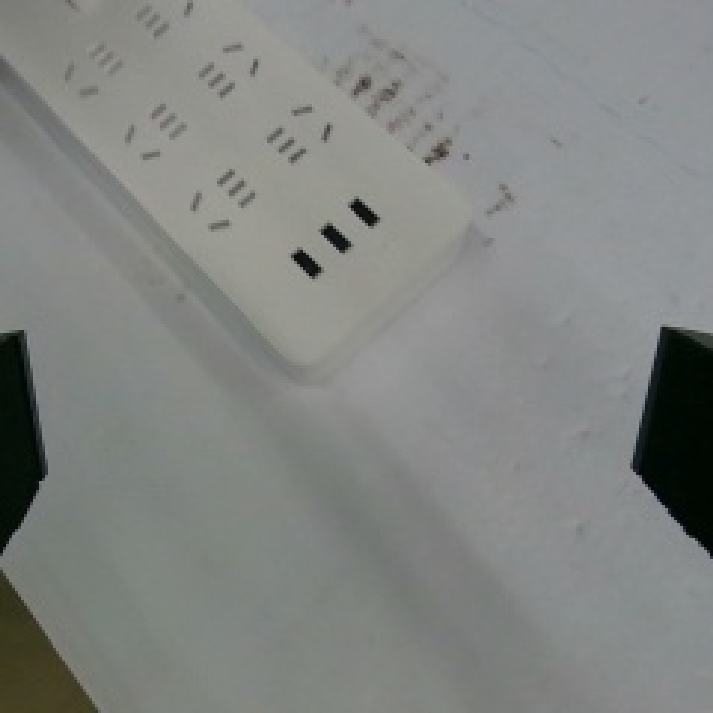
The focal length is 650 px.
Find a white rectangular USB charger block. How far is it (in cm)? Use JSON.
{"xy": [310, 215], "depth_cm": 23.3}
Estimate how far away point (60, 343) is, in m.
0.265
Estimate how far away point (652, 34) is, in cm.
26.6
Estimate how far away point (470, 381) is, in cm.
24.0
